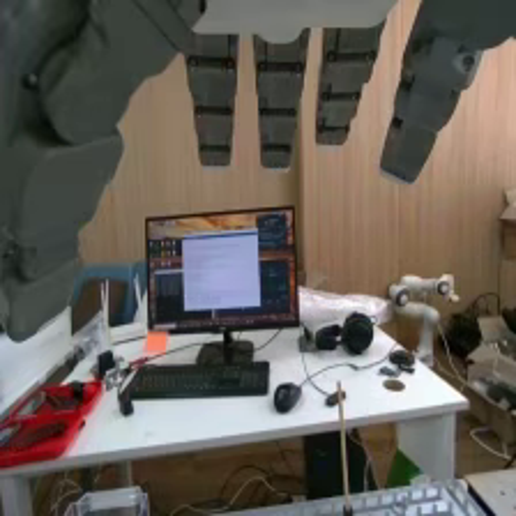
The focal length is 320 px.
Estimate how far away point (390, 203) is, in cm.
273.5
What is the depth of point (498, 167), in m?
2.86
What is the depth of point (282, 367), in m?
1.05
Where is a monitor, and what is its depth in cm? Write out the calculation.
Location: (226, 272)
Endpoints: (149, 278), (296, 272)
Size in the image = sqrt((296 - 149)^2 + (278 - 272)^2) = 147 px
True size: about 52.4 cm
Depth = focal length * true size / size in the image = 320 * 52.4 / 147 = 114.1 cm
